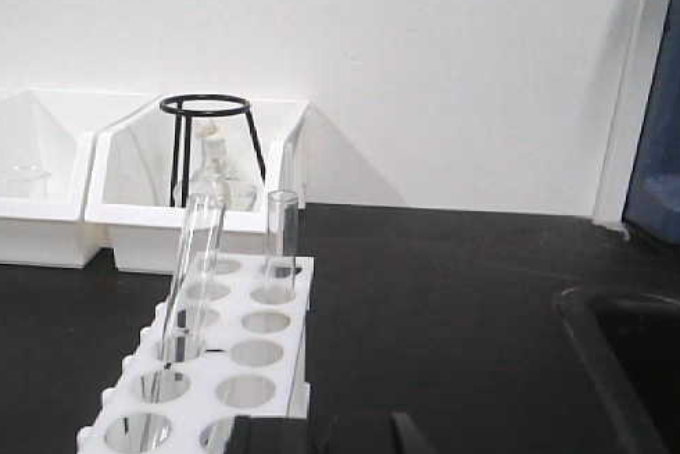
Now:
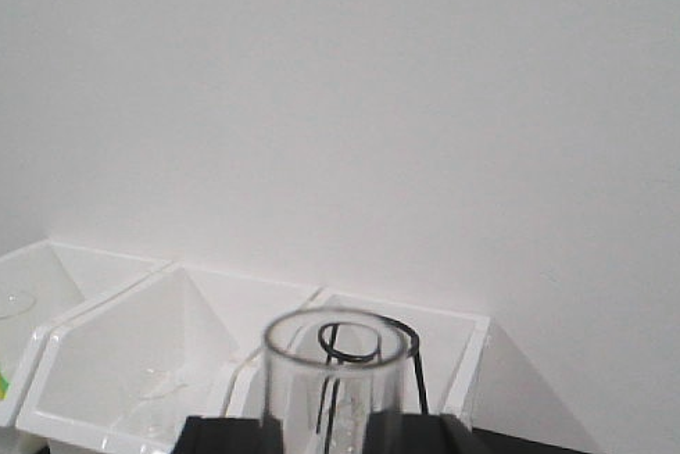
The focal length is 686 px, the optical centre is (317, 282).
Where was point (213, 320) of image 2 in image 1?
[66, 137]
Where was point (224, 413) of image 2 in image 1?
[91, 168]
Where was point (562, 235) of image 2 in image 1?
[356, 19]
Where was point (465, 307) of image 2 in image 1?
[288, 95]
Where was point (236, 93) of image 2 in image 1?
out of view
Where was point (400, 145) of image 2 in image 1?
out of view
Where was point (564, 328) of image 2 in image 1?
[366, 101]
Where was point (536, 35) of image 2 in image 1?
out of view
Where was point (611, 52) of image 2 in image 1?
out of view
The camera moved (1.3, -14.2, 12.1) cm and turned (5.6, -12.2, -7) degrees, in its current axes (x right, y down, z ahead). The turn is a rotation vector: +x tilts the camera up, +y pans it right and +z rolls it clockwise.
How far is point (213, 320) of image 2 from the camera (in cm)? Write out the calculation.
Match in image 1: (66, 137)
Lens distortion: small
Without the rotation = (66, 137) rotated by (-5.6, 12.2, 7) degrees = (238, 192)
Disparity in y = 192 - 320 = -128 px
Pixels from centre = 192 - 282 = -90 px
Depth = (focal length · move down - pixels from centre · move ahead) / disparity = (686 · (-14.2) - (-90) · 12.1) / (-128) = (-9741.2 - (-1089)) / (-128) = -8652.2 / (-128) = 67.6 cm
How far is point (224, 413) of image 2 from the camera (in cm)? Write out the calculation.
Match in image 1: (91, 168)
Lens distortion: small
Without the rotation = (91, 168) rotated by (-5.6, 12.2, 7) degrees = (257, 223)
Disparity in y = 223 - 413 = -190 px
Pixels from centre = 223 - 282 = -59 px
Depth = (focal length · move down - pixels from centre · move ahead) / disparity = (686 · (-14.2) - (-59) · 12.1) / (-190) = (-9741.2 - (-713.9)) / (-190) = -9027.3 / (-190) = 47.5 cm
